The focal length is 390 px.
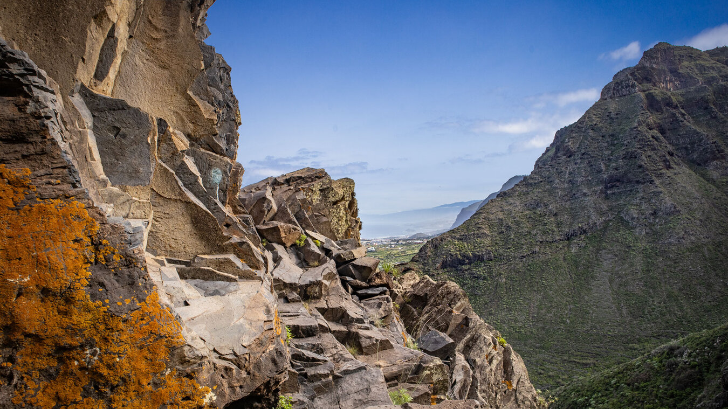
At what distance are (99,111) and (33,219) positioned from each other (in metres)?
3.80

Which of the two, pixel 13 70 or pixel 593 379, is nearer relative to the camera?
pixel 13 70

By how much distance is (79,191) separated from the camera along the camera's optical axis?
18.7ft

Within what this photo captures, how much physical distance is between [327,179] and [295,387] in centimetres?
1573

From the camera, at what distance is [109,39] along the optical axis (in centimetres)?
864

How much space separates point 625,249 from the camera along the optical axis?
7062cm

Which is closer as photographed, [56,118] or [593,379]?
[56,118]

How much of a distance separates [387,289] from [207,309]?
39.0 feet

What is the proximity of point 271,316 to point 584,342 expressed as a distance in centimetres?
5709

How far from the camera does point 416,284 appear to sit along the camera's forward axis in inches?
925

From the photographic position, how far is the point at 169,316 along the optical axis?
19.9 feet

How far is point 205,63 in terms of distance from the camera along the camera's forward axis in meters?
13.9

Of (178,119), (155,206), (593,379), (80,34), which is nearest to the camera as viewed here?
(80,34)

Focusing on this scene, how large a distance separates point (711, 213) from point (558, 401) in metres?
59.8

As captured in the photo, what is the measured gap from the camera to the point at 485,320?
62406mm

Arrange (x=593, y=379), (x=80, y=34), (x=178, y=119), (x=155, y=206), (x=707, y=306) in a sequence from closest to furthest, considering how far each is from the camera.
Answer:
(x=80, y=34) → (x=155, y=206) → (x=178, y=119) → (x=593, y=379) → (x=707, y=306)

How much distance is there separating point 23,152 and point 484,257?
7721 centimetres

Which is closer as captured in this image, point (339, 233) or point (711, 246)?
point (339, 233)

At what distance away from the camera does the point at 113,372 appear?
18.0 feet

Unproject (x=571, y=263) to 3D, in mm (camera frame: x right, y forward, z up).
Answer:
(38227, 71750, -10837)

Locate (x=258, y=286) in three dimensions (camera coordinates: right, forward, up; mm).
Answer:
(-2576, 9461, -2006)

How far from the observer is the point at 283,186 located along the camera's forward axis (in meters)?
22.0

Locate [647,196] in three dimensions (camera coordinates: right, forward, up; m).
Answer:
(56.31, 77.19, 1.60)
